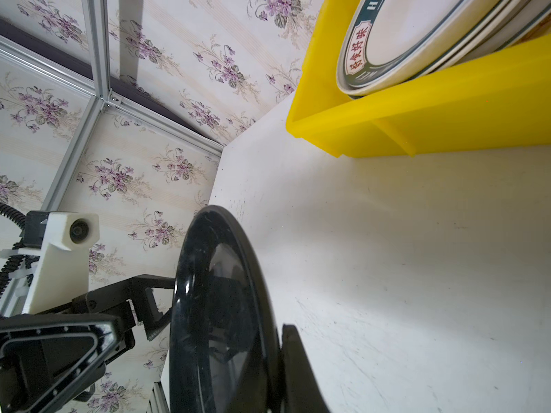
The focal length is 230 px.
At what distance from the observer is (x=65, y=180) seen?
618mm

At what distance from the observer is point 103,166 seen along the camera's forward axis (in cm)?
68.9

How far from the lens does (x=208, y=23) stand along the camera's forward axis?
470 millimetres

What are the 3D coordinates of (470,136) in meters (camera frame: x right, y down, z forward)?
(0.142, -0.048, 0.170)

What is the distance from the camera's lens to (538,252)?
5.66 inches

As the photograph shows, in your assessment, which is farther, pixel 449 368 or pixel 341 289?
pixel 341 289

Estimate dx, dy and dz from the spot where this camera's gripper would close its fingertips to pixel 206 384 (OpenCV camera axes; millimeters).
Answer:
(-45, 64, 63)

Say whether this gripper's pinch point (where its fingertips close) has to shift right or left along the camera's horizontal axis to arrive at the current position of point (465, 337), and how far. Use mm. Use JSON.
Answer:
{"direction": "right", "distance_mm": 131}

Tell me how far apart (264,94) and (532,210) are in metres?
0.540

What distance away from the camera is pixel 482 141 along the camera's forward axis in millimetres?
173

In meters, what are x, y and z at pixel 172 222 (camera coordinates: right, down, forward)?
(-0.349, 0.050, 0.782)

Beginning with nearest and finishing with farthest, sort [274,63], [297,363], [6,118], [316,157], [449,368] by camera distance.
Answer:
[297,363], [449,368], [316,157], [274,63], [6,118]

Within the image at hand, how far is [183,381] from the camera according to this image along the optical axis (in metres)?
0.169

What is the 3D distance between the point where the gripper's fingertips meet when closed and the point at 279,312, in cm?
24.3

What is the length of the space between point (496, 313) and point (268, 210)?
33.2cm

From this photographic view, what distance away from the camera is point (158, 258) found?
0.749m

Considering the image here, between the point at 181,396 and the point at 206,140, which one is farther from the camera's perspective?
the point at 206,140

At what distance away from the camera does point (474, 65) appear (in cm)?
11.5

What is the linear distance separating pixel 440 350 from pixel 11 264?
0.358 metres

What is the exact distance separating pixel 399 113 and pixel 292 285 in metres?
0.232

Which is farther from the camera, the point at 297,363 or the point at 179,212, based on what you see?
the point at 179,212

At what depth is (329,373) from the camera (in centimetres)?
23.5

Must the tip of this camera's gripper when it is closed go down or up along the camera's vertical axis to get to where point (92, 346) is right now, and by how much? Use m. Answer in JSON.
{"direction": "down", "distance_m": 0.041}

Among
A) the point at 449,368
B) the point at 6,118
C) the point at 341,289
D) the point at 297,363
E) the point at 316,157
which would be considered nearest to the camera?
the point at 297,363

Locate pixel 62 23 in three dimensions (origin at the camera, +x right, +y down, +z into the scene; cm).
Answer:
(-53.0, -42.6, 56.8)

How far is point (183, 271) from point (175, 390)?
8.0cm

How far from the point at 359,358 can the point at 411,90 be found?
210mm
